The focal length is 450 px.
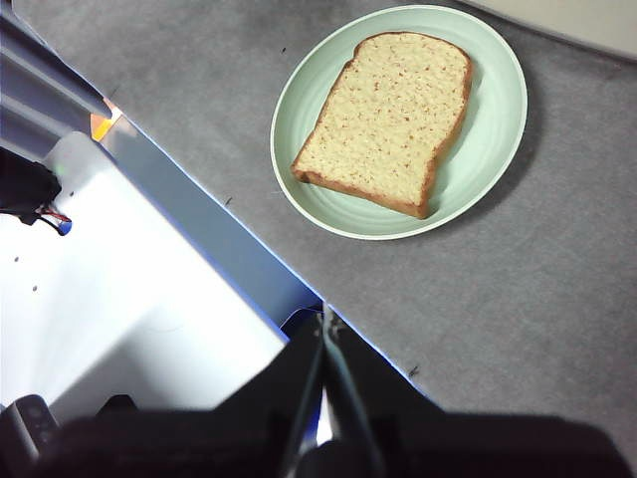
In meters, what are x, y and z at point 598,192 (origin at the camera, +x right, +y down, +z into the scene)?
(0.181, -0.030, 0.301)

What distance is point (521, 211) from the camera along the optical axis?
1.035 feet

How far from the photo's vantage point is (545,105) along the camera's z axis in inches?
13.06

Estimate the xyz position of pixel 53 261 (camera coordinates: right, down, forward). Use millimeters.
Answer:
(-281, 25, 464)

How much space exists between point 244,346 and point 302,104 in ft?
0.708

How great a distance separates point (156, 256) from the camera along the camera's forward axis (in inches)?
16.42

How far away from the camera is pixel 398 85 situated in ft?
1.180

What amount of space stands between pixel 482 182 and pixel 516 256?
2.25 inches

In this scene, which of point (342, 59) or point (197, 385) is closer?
point (197, 385)

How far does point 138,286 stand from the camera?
1.360 ft

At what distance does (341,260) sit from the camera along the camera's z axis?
356mm

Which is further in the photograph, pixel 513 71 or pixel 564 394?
pixel 513 71

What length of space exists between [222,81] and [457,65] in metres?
0.236

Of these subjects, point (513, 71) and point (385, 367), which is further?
point (513, 71)

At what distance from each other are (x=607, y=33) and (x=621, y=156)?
8.1 centimetres

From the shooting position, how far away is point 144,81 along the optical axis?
1.638ft

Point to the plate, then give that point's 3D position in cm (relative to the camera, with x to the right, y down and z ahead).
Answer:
(498, 119), at (12.9, -8.8, 33.8)

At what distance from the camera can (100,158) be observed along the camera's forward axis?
0.483 metres
